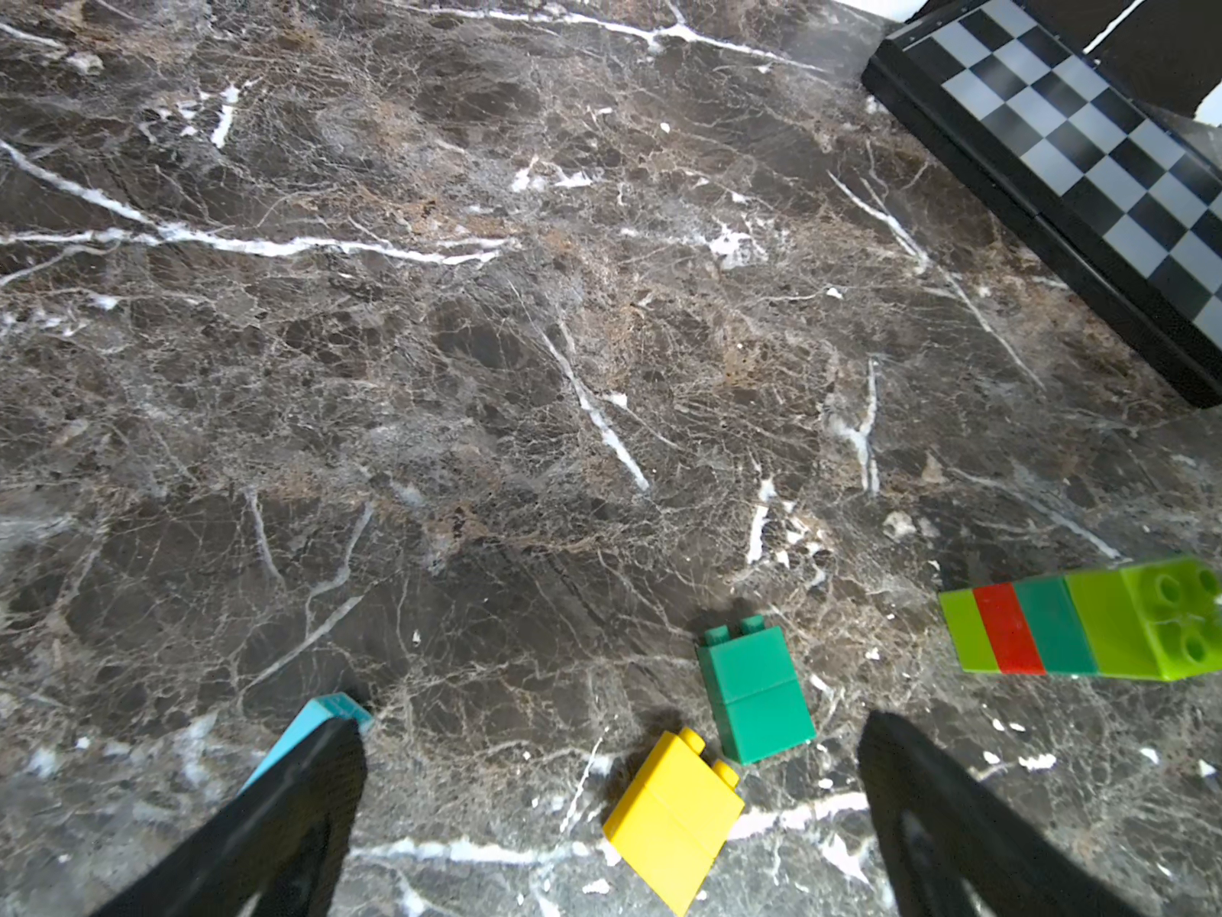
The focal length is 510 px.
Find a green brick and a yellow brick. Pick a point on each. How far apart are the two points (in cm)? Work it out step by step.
Green brick: pixel (1047, 606), depth: about 18.8 cm
Yellow brick: pixel (670, 823), depth: about 17.3 cm
Offset across the image: about 15.4 cm
Depth offset = 18.8 - 17.3 = 1.5 cm
Distance = sqrt(offset across the image^2 + depth offset^2) = sqrt(15.4^2 + 1.5^2) = 15.5 cm
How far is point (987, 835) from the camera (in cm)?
6.5
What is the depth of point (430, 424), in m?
0.222
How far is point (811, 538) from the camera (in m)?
0.234
